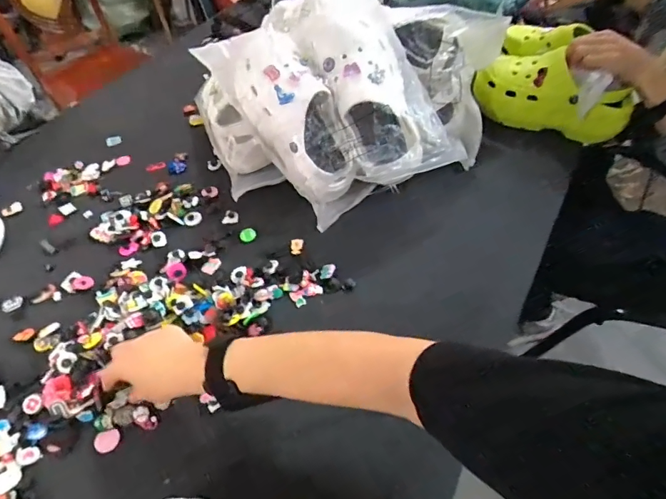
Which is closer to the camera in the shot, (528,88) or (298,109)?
(298,109)

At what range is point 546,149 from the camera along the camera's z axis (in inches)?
30.65

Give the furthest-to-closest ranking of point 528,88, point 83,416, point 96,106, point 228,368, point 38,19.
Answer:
point 38,19, point 96,106, point 528,88, point 83,416, point 228,368

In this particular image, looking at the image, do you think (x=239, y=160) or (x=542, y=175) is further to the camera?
(x=542, y=175)

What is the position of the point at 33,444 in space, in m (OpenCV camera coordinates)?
(-0.339, 0.221, 0.490)

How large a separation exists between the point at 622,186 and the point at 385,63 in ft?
2.194

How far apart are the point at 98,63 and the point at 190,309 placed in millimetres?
1730

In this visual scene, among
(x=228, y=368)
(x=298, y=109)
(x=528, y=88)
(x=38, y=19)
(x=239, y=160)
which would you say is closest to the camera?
(x=228, y=368)

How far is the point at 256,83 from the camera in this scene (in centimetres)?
63.7

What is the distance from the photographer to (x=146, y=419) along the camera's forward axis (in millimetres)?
500

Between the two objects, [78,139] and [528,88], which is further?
[78,139]

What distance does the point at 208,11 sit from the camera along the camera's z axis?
177.2 cm

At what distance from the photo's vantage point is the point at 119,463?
47.7cm

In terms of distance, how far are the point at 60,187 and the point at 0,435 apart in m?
0.443

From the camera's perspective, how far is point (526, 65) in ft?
2.455

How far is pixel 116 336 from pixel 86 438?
0.121 m

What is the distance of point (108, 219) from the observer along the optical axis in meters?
0.706

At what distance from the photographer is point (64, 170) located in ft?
2.663

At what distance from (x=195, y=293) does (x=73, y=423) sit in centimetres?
20.5

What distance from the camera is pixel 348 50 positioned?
0.613 metres

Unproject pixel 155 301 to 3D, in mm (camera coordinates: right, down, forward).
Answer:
(-243, 72, 590)

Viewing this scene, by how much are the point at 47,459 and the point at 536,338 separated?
1.295 m

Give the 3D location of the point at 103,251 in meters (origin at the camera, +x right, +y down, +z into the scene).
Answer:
(-0.359, 0.003, 0.675)
